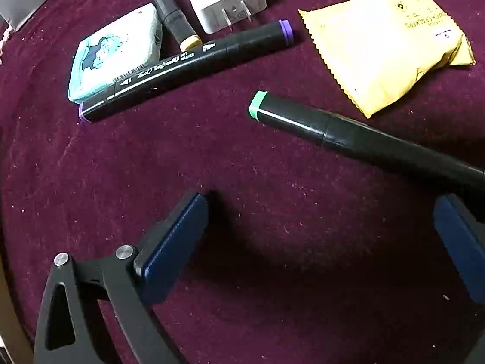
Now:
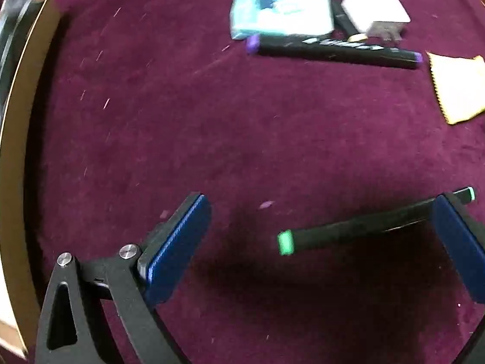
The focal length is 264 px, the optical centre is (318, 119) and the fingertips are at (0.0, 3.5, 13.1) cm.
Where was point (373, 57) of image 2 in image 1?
[209, 61]
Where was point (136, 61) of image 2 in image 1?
[28, 165]
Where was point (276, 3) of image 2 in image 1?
[101, 49]
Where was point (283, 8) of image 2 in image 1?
[105, 53]
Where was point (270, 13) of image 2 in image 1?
[91, 70]
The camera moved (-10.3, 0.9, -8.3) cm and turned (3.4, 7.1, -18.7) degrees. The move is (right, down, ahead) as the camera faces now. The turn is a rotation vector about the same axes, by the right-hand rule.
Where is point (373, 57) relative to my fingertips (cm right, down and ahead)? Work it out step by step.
In image 1: (209, 61)
Lens distortion: large, but it has little effect on this depth
Corrected for the turn = (209, 61) rotated by (-3.4, -7.1, 18.7) degrees = (195, 36)
Parallax in x = 195 - 373 = -178 px
Pixels from centre = 195 - 318 = -123 px
Depth = (focal length * move right - pixels from centre * move ahead) / parallax = (264 * (-10.3) - (-123) * (-8.3)) / (-178) = (-2719.2 - 1020.9) / (-178) = -3740.1 / (-178) = 21.0 cm
Right of the camera ~ 4.5 cm
Down from the camera ~ -5.2 cm
From the fingertips = (right, down, depth) - fingertips = (4.5, -5.2, 21.0) - (0.0, 3.5, 13.1) = (4.5, -8.7, 7.9) cm
Between the fingers? no
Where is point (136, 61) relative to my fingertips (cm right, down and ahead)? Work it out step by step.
In image 1: (28, 165)
Lens distortion: too large to triangulate
Depth by eye ~ 16.0 cm
Right of the camera ~ -13.6 cm
Down from the camera ~ -4.4 cm
From the fingertips = (right, down, depth) - fingertips = (-13.6, -4.4, 16.0) - (0.0, 3.5, 13.1) = (-13.6, -7.9, 2.9) cm
Between the fingers? no
